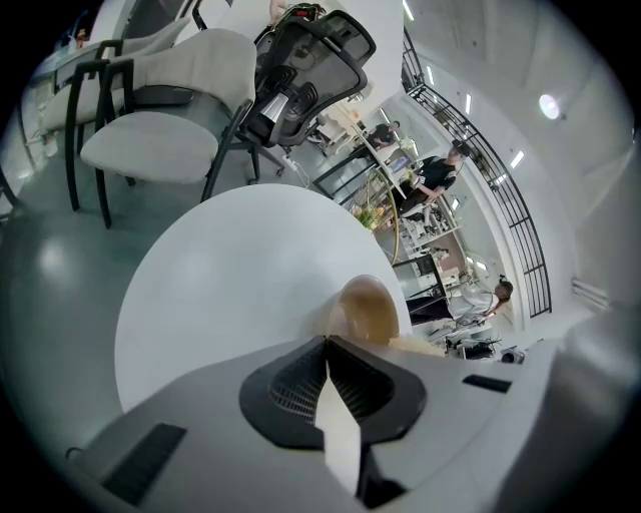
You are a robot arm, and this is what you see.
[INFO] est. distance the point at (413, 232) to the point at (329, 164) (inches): 112.8
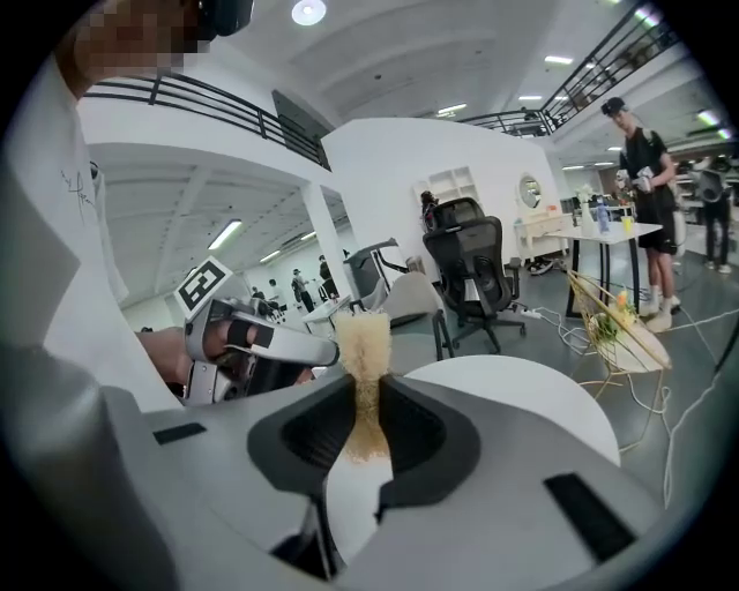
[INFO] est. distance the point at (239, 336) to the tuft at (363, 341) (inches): 4.9
